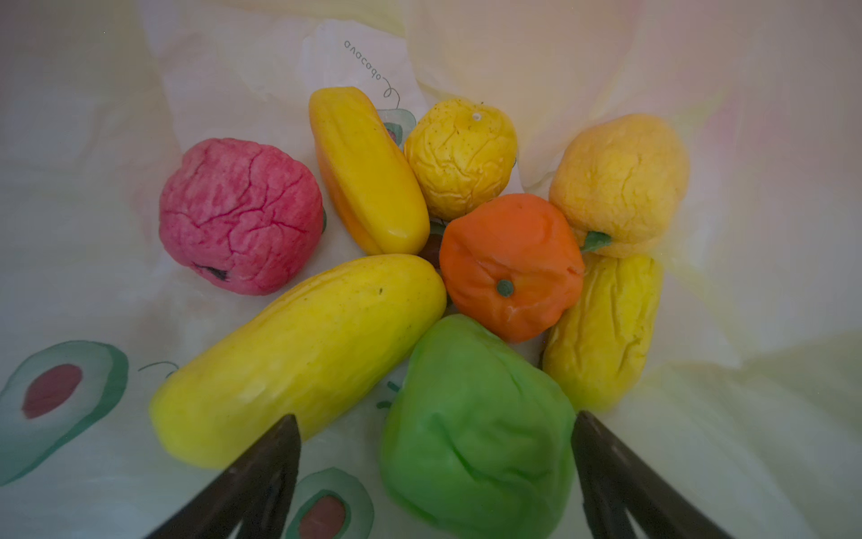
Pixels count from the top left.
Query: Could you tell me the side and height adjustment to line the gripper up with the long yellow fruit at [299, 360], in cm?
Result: 5cm left, 1cm up.
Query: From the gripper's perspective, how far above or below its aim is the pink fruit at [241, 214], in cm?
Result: 5cm up.
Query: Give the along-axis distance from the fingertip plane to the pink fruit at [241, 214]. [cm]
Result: 6cm.
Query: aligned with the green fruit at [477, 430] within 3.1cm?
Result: Yes.
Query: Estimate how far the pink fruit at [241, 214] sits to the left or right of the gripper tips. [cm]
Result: 8cm left.
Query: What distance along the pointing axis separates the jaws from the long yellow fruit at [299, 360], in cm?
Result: 2cm.
